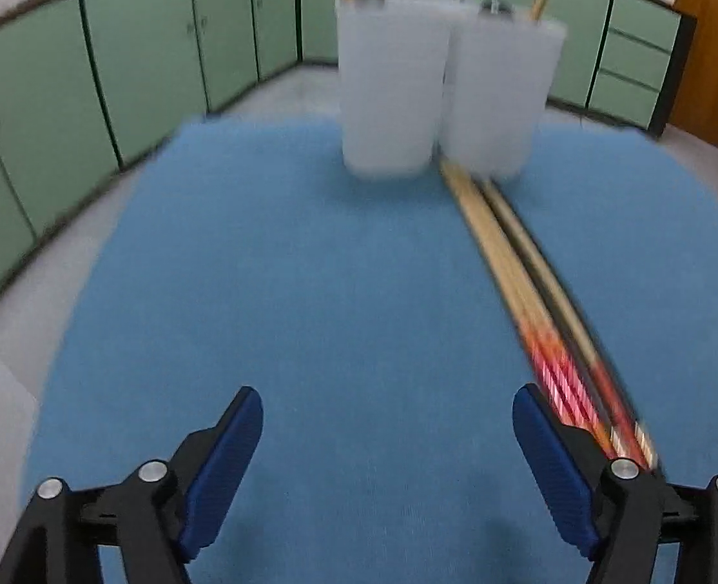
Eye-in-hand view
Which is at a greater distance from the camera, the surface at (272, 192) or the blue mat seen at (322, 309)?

The surface at (272, 192).

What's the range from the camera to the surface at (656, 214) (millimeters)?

257 millimeters.

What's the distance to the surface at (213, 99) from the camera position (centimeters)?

154.9 centimeters.

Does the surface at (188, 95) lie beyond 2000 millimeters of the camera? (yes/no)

No.

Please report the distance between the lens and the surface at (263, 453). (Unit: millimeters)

147 millimeters.

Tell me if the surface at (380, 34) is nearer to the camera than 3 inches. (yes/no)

No.

